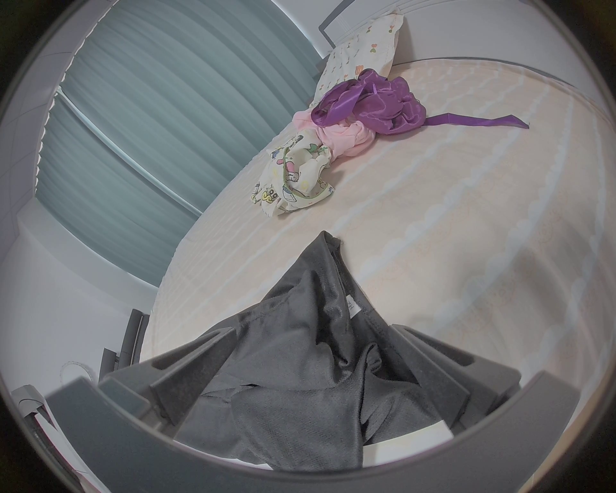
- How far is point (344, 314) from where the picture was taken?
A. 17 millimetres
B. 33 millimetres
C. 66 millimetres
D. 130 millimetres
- D
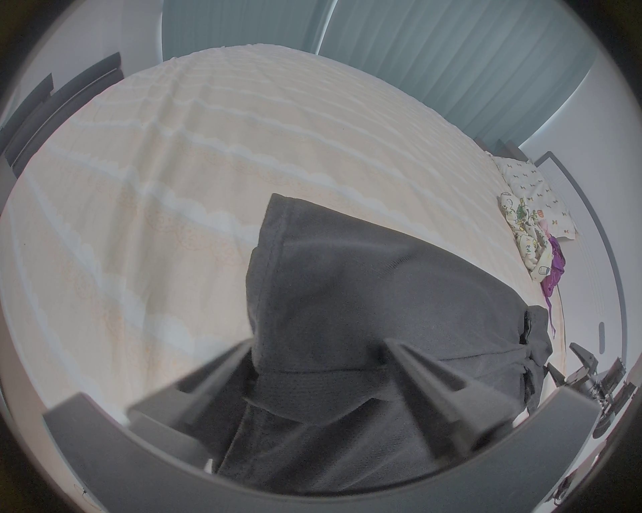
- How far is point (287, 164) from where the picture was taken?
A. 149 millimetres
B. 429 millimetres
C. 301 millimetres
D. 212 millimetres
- A
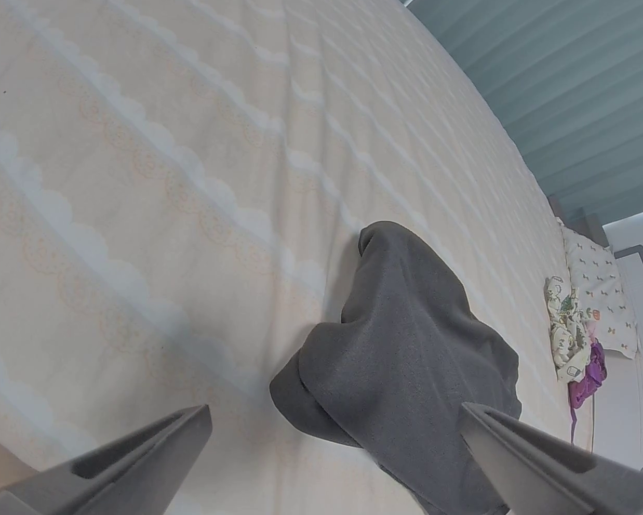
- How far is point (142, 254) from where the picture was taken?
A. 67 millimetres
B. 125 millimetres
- B
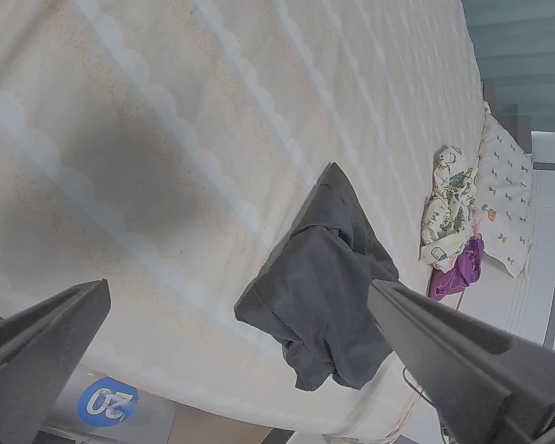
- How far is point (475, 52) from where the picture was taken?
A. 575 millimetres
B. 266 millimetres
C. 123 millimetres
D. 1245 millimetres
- D
